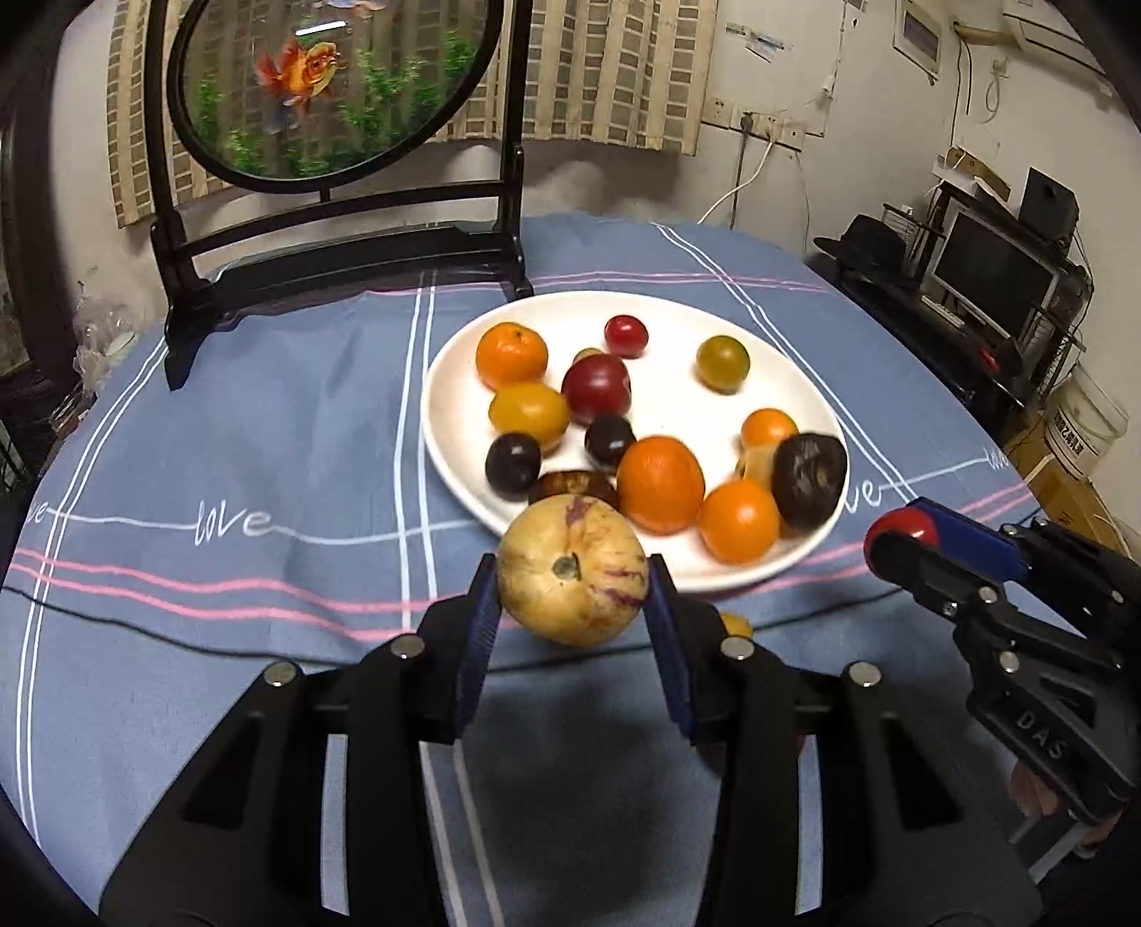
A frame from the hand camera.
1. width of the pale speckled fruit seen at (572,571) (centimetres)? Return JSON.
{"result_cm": 4.0}
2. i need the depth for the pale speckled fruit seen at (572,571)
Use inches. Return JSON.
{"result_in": 4.0}
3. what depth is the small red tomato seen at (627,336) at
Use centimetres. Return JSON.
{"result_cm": 30.4}
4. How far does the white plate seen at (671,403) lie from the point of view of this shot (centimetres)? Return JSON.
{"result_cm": 28.6}
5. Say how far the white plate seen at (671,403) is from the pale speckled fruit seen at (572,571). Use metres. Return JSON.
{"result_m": 0.204}
